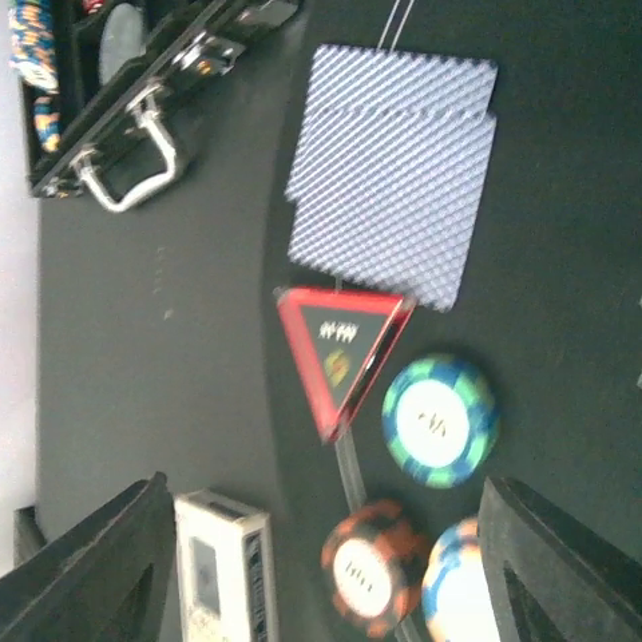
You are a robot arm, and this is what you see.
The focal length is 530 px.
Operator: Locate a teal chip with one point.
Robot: 440,417
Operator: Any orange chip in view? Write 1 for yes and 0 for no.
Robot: 1
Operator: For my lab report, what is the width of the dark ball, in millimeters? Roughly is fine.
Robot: Not in frame
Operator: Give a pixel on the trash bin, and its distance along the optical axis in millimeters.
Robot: Not in this picture
